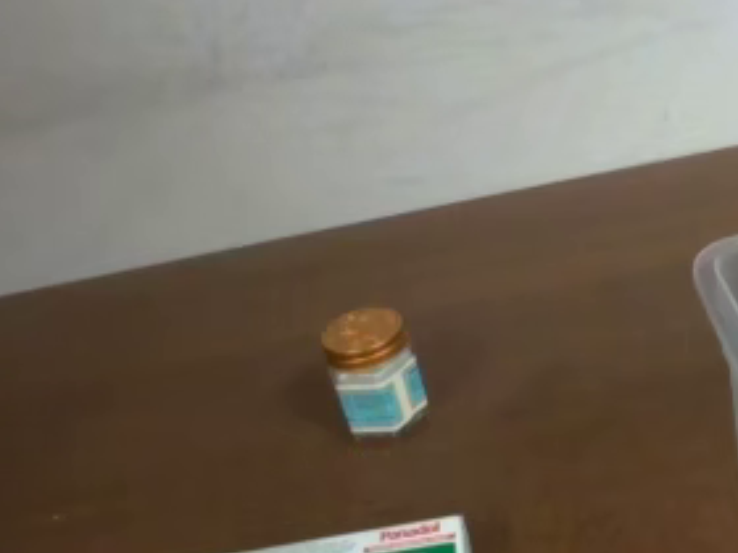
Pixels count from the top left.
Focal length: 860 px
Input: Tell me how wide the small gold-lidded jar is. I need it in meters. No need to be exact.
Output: 0.04
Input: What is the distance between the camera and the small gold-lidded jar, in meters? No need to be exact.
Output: 0.39
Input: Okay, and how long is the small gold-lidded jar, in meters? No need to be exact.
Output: 0.06
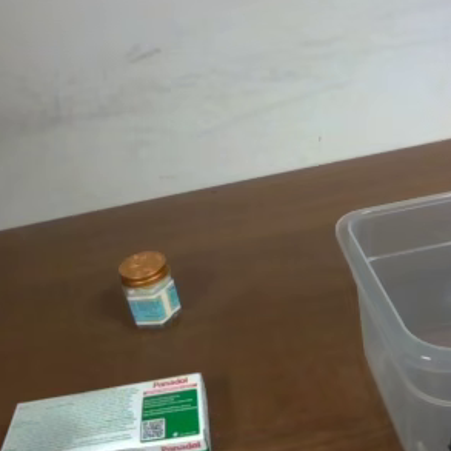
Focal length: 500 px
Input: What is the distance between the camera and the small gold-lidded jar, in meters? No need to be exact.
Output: 0.39
